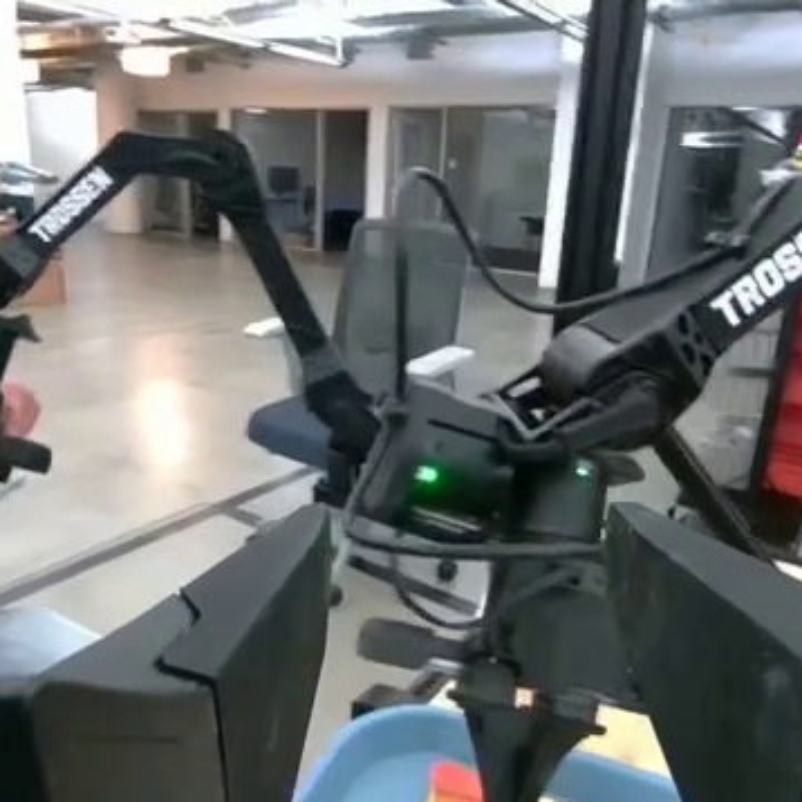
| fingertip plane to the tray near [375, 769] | 24.3cm |
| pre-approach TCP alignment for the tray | 2.4cm to the left and 31.3cm down |
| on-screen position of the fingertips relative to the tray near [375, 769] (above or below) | above |
